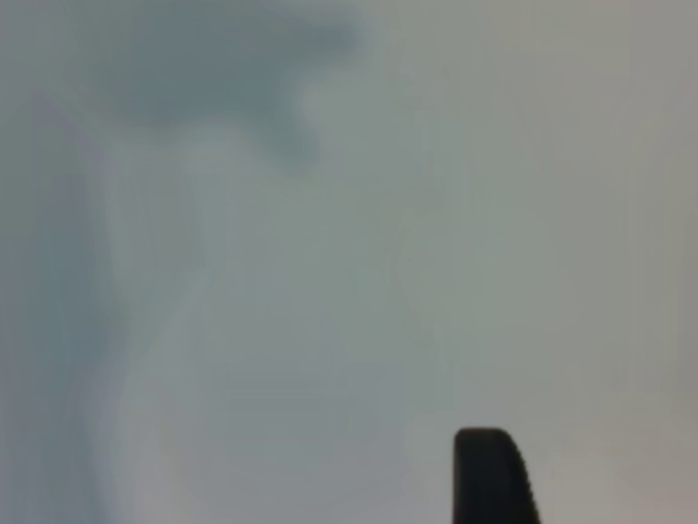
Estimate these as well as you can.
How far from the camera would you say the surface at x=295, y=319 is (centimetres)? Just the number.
40.0
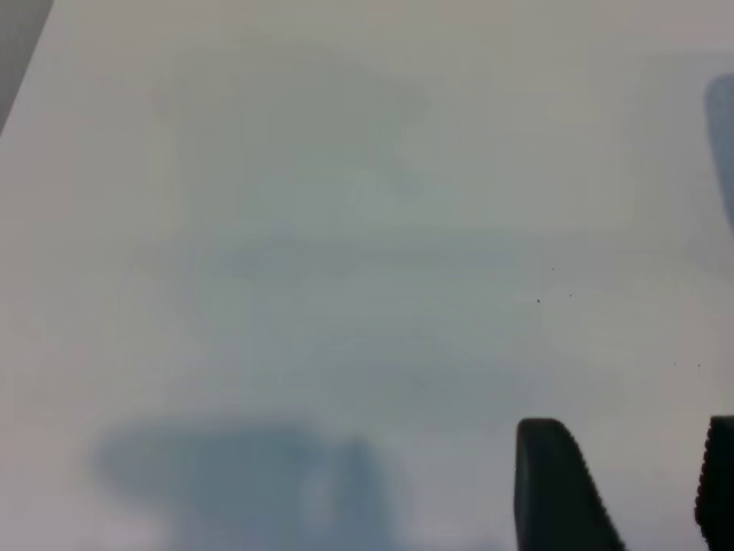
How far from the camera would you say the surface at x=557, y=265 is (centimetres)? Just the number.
36.7
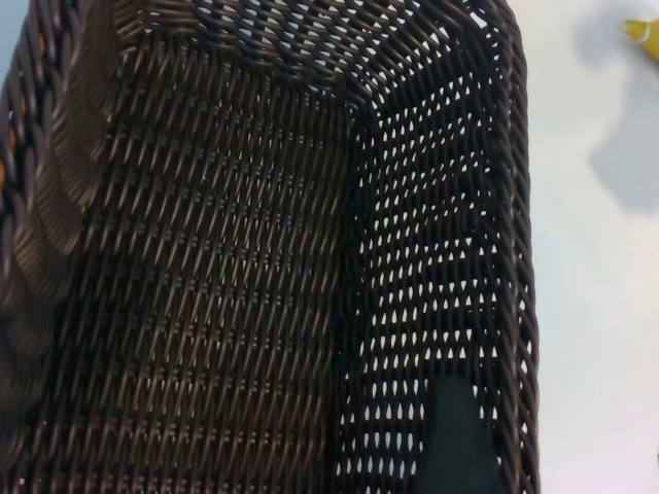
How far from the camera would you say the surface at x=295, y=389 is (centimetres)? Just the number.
28.6
